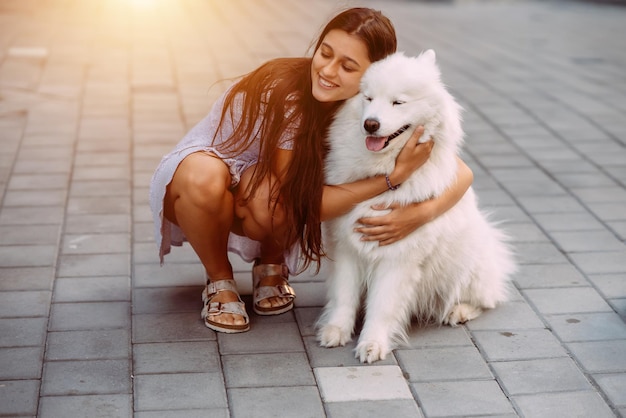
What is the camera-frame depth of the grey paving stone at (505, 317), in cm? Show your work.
Opposite edges: (466, 325), (540, 319)
Physical size across the line of sight ≈ 28.2 cm
Size in the image = sqrt((540 - 466)^2 + (325 - 319)^2) = 74 px
Focal length ≈ 920 px
Depth = focal length * physical size / size in the image = 920 * 28.2 / 74 = 350.6 cm
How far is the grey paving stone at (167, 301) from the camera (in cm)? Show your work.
Opposite edges: (132, 300), (201, 299)
Physical size across the line of sight ≈ 26.6 cm
Size in the image = sqrt((201 - 132)^2 + (300 - 299)^2) = 69 px
Depth = focal length * physical size / size in the image = 920 * 26.6 / 69 = 354.7 cm
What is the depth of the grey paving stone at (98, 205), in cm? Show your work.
Opposite edges: (68, 205), (129, 205)
Physical size across the line of sight ≈ 30.4 cm
Size in the image = 129 - 68 = 61 px
Depth = focal length * physical size / size in the image = 920 * 30.4 / 61 = 458.5 cm
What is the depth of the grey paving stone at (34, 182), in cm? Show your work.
Opposite edges: (9, 182), (66, 181)
Physical size across the line of sight ≈ 30.3 cm
Size in the image = sqrt((66 - 9)^2 + (182 - 181)^2) = 57 px
Depth = focal length * physical size / size in the image = 920 * 30.3 / 57 = 489.1 cm
